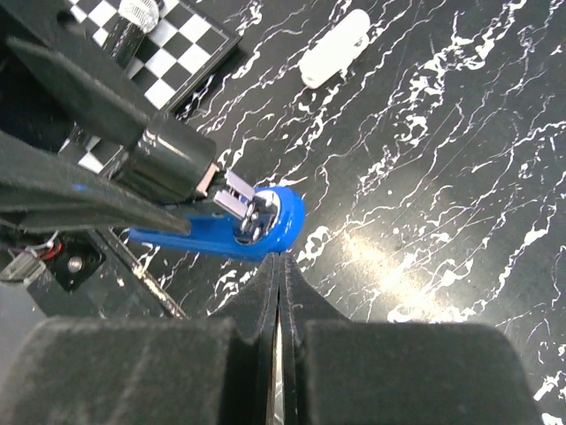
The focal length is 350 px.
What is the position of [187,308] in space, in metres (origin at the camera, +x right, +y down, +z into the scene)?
(-0.123, 0.117, 0.440)

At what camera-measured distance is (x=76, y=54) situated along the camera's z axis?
12.5 cm

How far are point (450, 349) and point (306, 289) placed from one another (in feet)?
0.234

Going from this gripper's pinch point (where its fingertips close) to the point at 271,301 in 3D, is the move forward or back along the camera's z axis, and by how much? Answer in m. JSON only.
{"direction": "back", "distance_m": 0.056}

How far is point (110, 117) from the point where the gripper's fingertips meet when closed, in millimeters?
97

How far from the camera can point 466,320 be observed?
0.391 m

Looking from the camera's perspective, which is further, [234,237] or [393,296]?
[393,296]

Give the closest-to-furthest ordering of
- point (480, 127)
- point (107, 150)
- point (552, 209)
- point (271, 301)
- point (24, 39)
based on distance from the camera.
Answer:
point (271, 301)
point (24, 39)
point (552, 209)
point (480, 127)
point (107, 150)

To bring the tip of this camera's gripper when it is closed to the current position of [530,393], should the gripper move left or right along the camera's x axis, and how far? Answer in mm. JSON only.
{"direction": "right", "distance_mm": 23}

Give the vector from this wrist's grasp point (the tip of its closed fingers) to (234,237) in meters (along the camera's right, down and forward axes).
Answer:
(-0.020, -0.010, 0.005)

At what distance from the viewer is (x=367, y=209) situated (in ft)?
1.420

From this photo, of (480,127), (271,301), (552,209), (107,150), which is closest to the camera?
(271,301)

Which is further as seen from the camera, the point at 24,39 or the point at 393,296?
the point at 393,296

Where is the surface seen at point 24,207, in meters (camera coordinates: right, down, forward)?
(-0.106, -0.003, 0.140)

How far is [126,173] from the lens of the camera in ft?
0.417

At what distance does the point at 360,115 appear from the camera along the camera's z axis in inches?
18.09

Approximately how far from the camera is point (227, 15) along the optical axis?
1.713ft

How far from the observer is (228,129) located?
0.483m

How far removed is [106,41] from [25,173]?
1.471 feet

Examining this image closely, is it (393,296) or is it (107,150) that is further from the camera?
(107,150)

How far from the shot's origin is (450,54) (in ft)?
1.506

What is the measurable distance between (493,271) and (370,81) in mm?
283

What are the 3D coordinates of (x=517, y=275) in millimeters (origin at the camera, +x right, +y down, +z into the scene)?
(268, 68, 393)

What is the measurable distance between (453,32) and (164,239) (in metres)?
0.476

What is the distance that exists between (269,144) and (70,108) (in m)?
0.324

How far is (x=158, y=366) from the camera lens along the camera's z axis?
0.031 metres

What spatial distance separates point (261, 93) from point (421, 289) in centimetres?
33.3
